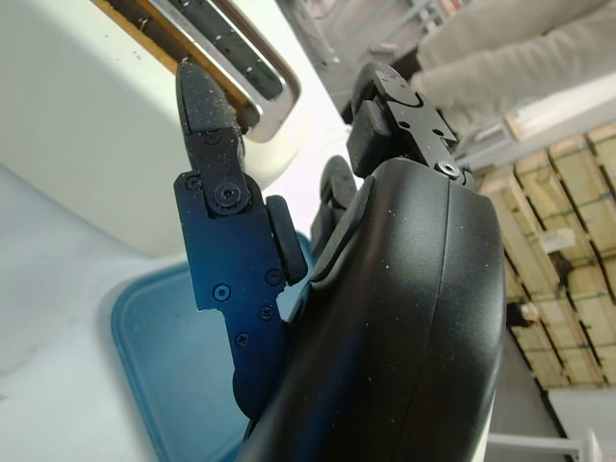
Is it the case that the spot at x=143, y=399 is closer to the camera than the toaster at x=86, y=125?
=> No
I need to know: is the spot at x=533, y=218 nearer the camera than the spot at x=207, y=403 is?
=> No
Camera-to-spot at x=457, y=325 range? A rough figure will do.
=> 6 cm
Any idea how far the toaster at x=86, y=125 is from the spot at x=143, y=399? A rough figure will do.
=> 17 cm
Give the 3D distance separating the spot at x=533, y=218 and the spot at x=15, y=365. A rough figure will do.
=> 296 cm
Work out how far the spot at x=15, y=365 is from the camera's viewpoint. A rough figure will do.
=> 16 cm
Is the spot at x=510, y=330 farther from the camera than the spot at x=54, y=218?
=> Yes
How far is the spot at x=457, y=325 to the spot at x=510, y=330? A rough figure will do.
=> 321 cm
